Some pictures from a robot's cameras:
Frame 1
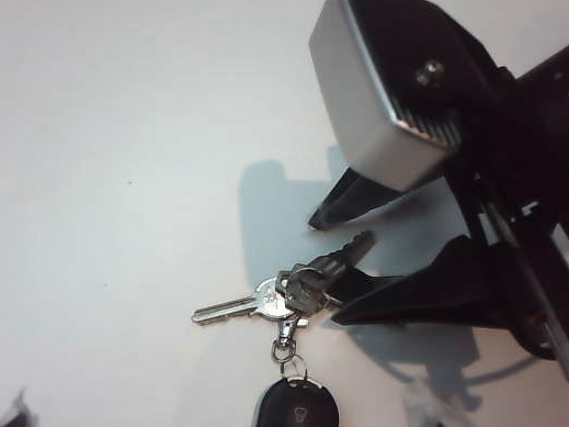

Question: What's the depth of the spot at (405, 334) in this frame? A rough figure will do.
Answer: Depth: 248 mm.

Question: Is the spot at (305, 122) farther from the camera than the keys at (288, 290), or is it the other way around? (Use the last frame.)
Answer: That's the spot at (305, 122).

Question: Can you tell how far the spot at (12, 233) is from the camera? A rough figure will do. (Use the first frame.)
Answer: I'd say 245 mm.

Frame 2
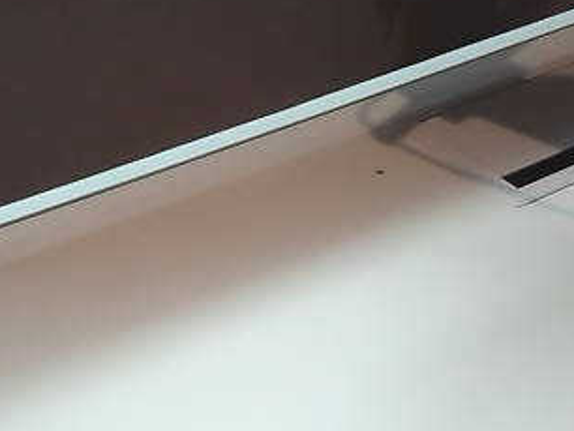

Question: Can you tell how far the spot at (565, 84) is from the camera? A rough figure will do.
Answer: Roughly 655 mm from the viewpoint.

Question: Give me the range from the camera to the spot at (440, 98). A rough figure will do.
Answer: Estimated at 637 mm.

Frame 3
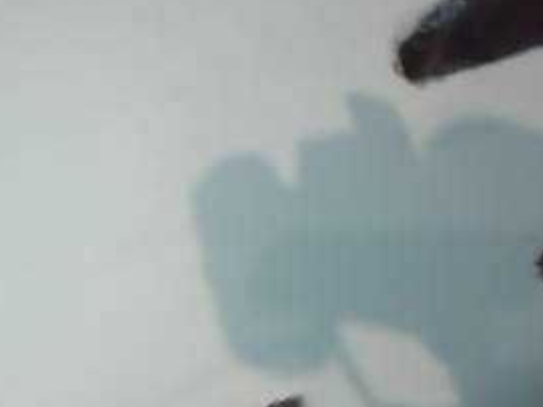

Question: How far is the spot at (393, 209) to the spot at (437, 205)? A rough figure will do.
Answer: Approximately 17 mm.

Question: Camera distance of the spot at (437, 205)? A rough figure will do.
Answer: 340 mm or so.

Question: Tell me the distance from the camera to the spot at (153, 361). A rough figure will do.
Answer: Approximately 272 mm.

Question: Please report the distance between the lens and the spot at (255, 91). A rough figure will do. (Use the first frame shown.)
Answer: Its depth is about 309 mm.

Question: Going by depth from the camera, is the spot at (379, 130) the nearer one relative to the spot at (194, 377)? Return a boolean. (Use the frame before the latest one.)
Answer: False

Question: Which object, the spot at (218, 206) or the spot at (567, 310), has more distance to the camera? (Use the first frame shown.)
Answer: the spot at (218, 206)

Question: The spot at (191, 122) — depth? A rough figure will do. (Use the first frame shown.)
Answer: Around 292 mm.

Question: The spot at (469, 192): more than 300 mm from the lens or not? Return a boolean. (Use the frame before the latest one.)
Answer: True

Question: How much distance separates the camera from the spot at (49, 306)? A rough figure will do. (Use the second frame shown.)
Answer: 453 mm or so.

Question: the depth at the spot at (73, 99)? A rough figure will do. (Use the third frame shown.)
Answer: Estimated at 326 mm.

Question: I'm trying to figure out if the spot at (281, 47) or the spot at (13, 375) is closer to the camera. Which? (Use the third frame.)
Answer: It's the spot at (13, 375).

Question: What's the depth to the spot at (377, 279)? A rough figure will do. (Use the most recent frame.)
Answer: About 313 mm.

